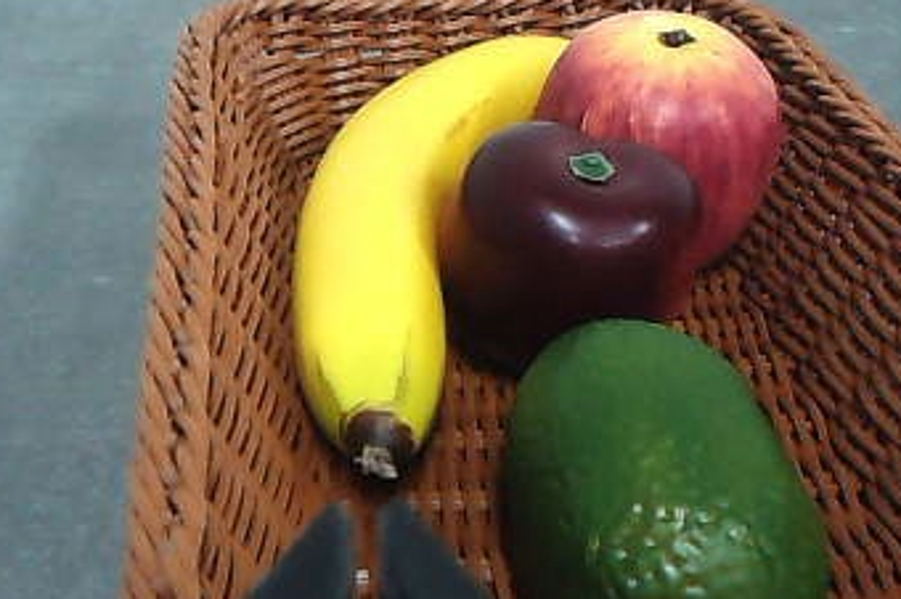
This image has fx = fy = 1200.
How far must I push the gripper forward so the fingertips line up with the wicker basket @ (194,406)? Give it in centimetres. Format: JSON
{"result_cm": 9.4}
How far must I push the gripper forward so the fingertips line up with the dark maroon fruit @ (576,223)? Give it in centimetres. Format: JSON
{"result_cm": 15.6}
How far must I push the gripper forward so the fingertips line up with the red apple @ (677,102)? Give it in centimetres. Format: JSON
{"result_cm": 20.5}
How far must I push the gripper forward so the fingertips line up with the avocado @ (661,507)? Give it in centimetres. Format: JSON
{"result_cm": 8.0}
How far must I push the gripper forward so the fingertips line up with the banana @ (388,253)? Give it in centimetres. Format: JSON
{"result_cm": 16.4}
